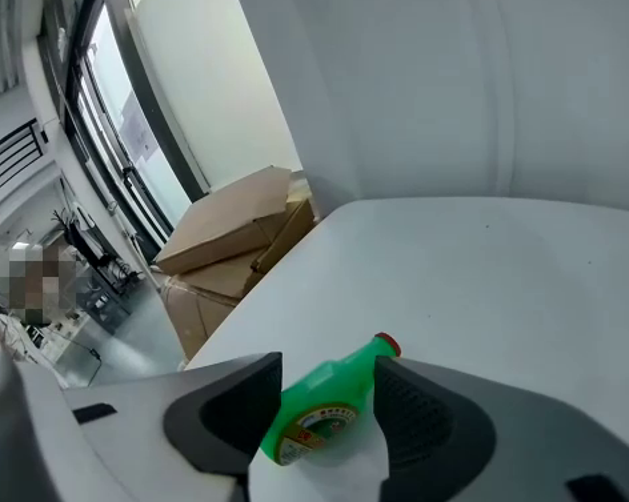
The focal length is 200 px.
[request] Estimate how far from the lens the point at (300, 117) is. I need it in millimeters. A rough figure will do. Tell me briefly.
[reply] Roughly 332 millimetres from the viewpoint.
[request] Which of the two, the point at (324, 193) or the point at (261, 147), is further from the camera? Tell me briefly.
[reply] The point at (261, 147), I'd say.
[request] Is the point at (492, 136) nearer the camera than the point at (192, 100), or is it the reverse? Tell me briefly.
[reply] Looks like the point at (492, 136).
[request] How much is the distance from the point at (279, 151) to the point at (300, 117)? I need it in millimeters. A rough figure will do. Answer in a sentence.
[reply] My estimate is 488 millimetres.
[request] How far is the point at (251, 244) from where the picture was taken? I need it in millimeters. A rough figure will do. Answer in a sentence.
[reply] I'd say 317 millimetres.
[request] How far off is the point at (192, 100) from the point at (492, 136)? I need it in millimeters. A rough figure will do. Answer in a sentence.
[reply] That's roughly 1151 millimetres.
